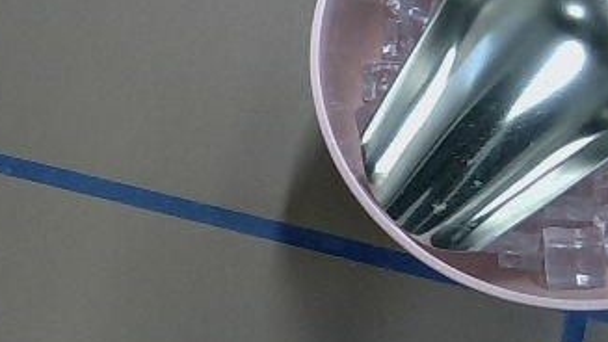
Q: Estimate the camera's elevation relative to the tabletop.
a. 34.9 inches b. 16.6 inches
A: b. 16.6 inches
